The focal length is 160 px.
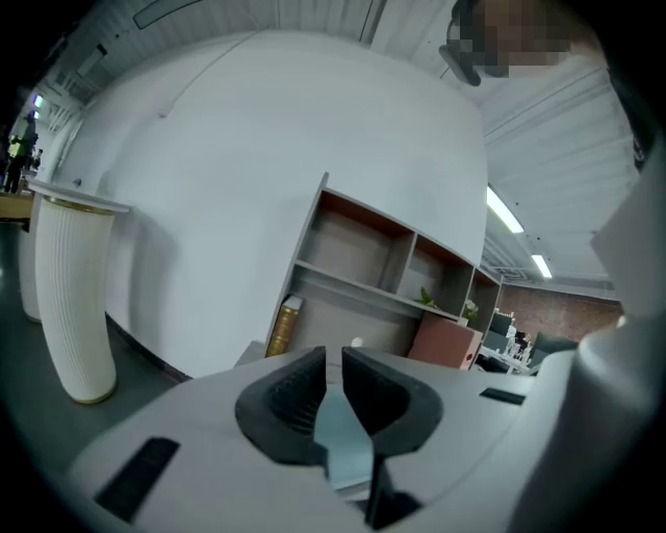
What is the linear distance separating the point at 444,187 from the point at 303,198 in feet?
2.15

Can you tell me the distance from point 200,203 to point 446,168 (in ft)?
3.65

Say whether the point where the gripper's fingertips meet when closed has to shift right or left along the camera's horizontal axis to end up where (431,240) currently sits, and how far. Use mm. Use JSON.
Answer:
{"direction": "right", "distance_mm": 306}

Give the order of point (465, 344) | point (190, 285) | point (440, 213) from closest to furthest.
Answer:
point (465, 344) → point (190, 285) → point (440, 213)

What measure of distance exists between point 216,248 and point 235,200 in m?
0.18

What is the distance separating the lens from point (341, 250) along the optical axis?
53.1cm

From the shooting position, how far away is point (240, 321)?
1.643 feet

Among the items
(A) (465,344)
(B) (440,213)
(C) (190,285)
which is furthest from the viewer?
(B) (440,213)

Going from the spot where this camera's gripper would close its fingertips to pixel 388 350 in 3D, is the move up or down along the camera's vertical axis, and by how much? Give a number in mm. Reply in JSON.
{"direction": "down", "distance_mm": 280}

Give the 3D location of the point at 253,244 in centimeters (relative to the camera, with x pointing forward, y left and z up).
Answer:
(49.8, 26.4, 8.3)

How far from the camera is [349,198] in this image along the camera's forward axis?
398 mm

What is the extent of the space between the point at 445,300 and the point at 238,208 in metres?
0.86

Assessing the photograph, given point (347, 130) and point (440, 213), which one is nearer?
point (347, 130)

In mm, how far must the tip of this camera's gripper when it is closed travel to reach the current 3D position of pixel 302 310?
432

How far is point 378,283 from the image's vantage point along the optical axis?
55.3 cm

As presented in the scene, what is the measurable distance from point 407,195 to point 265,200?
0.55 m

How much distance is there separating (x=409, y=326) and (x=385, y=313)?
133mm

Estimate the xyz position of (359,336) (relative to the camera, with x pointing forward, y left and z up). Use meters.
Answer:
(0.554, -0.107, -0.257)

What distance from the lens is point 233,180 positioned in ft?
1.57

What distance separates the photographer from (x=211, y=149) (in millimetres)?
456

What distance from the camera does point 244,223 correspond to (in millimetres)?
491

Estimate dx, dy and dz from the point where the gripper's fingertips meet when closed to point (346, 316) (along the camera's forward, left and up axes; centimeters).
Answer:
(43.3, -4.5, -12.0)

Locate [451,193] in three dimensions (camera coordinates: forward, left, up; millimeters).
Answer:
(604, -578, 363)

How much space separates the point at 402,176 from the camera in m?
0.56

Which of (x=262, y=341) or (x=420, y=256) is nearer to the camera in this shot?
(x=262, y=341)

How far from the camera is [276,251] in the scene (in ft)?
1.67

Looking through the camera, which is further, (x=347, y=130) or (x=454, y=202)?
(x=454, y=202)
